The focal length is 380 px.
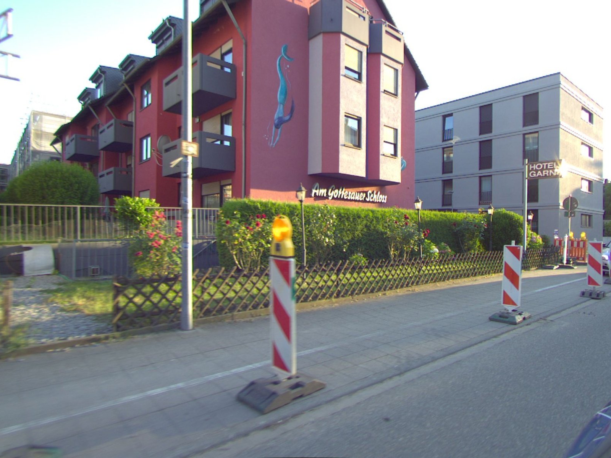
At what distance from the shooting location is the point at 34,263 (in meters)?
9.38

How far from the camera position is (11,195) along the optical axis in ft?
43.1

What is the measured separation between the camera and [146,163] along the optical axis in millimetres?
19578

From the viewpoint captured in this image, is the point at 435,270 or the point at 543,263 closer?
the point at 435,270

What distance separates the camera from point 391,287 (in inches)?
350

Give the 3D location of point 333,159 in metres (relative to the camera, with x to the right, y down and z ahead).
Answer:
(1.15, -2.70, 15.32)

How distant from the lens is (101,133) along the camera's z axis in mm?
23999

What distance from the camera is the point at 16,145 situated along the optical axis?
55151mm

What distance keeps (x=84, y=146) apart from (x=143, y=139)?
344 inches

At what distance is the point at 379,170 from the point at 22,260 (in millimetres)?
13305

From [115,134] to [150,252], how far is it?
18.3 meters

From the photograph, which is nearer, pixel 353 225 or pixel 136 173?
pixel 353 225

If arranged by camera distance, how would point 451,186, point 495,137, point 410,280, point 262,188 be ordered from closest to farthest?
point 410,280 → point 262,188 → point 495,137 → point 451,186

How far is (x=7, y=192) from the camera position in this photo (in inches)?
520

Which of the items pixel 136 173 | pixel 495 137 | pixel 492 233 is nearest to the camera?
pixel 492 233

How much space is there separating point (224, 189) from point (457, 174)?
24592 mm

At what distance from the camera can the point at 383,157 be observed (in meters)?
17.2

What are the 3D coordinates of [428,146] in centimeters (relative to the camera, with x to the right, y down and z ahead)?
(1167, -752, 3582)

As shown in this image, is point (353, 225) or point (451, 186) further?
point (451, 186)

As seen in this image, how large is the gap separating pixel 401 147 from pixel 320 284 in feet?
38.2

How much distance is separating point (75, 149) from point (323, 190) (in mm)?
19403

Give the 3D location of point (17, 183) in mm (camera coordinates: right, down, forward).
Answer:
(-8649, -1311, 11371)

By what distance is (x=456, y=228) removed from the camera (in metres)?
16.3
